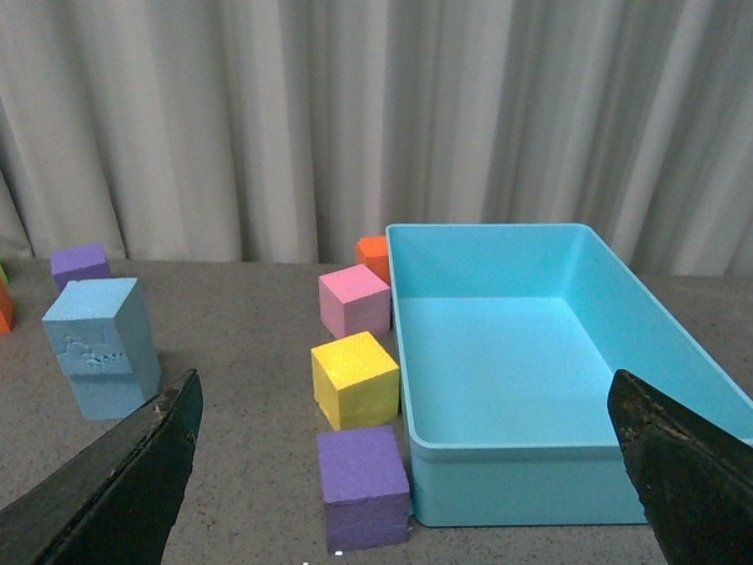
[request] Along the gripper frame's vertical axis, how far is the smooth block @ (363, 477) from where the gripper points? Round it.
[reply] down: 9 inches
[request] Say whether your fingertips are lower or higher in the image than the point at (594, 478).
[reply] higher
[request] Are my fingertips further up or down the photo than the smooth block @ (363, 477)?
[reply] up
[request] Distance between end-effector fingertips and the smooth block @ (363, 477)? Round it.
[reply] 11 inches
